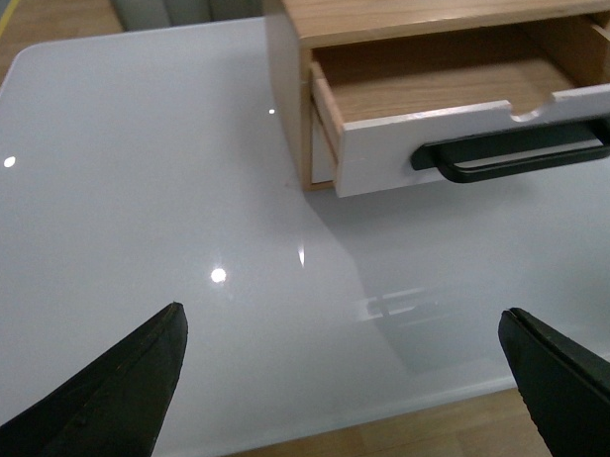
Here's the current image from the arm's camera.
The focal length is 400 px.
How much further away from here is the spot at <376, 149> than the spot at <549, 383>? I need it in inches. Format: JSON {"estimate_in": 9.2}
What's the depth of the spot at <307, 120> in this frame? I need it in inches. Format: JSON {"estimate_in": 16.4}
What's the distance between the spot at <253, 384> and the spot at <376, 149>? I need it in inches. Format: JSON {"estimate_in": 9.6}
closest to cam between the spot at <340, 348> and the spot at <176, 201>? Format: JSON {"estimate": "spot at <340, 348>"}
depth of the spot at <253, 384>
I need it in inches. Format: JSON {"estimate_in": 14.8}
